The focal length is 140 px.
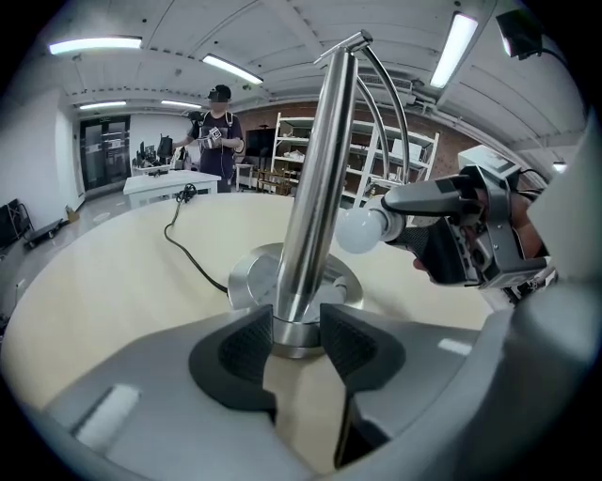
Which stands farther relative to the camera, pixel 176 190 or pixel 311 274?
pixel 176 190

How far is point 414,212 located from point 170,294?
0.284m

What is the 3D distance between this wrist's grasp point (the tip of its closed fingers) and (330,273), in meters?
0.065

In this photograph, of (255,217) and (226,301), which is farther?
(255,217)

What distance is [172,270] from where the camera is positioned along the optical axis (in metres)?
0.161

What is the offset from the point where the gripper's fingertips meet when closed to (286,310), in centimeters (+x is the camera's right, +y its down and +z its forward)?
(-1.6, 1.2, 0.7)

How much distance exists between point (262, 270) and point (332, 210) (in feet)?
0.326

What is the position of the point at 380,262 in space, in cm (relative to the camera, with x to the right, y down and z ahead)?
(17.7, 5.3, 26.9)

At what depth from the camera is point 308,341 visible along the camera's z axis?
106mm

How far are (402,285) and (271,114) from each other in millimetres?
4698

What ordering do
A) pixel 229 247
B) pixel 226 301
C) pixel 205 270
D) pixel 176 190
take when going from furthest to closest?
1. pixel 176 190
2. pixel 229 247
3. pixel 205 270
4. pixel 226 301

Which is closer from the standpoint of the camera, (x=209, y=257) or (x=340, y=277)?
(x=340, y=277)

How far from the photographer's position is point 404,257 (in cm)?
30.4

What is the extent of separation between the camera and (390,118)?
2024 millimetres

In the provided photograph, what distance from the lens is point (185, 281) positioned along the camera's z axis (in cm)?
15.2

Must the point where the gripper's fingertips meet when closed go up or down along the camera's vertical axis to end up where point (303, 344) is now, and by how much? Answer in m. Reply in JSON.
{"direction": "down", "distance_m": 0.033}

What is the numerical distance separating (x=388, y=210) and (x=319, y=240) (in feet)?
0.287

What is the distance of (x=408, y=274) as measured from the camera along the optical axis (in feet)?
0.793

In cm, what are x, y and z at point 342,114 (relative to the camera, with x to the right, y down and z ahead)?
(3.2, -8.4, 7.6)

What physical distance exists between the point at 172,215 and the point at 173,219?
0.046 m

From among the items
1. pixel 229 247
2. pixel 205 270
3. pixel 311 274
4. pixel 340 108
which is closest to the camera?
pixel 340 108

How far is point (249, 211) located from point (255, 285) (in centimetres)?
30.9

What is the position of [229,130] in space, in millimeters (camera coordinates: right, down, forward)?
(-644, -1038, 1105)

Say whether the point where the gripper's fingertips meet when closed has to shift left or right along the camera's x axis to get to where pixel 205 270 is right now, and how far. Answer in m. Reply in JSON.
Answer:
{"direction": "left", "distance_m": 0.134}

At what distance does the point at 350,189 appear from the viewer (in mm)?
2853

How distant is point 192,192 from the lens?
0.427m

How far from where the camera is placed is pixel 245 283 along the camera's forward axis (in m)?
0.135
